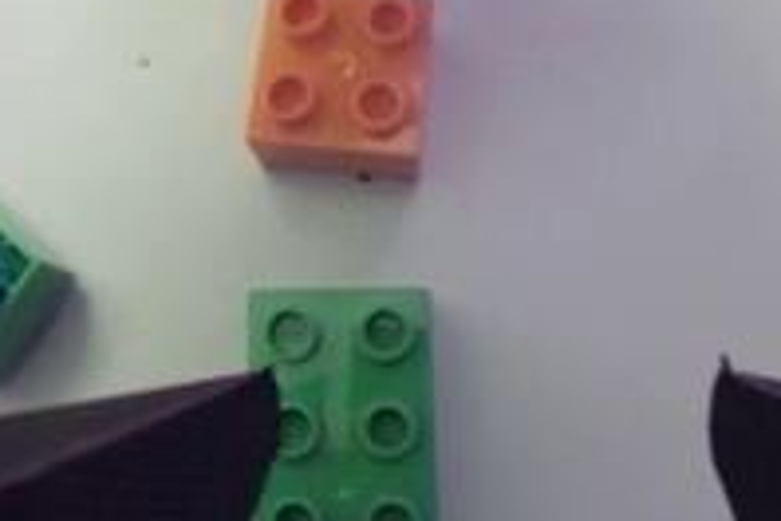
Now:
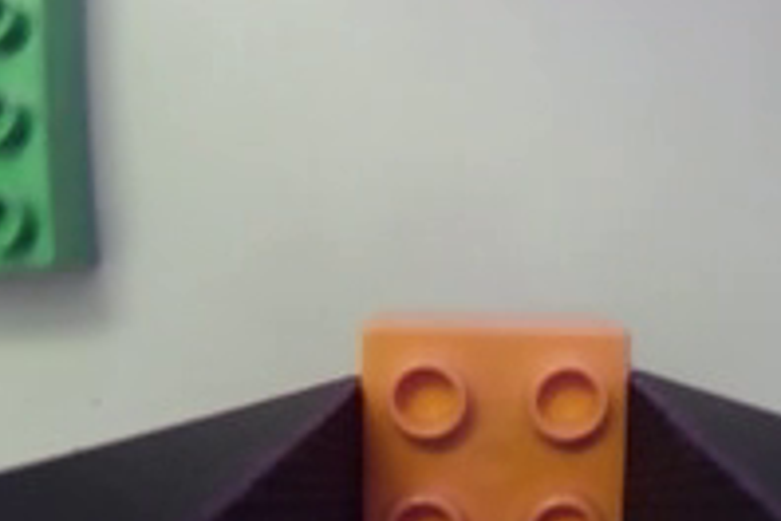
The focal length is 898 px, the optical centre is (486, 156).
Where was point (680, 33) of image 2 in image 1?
out of view
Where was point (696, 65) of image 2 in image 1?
out of view
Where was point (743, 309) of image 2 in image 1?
[706, 21]
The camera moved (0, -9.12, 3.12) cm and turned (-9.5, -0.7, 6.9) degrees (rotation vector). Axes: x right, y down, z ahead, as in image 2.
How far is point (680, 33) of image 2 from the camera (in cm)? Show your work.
Match in image 1: out of view, so can't triangulate
Estimated depth ≈ 15.2 cm
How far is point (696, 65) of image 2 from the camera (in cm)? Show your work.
Match in image 1: out of view, so can't triangulate
Estimated depth ≈ 15.2 cm
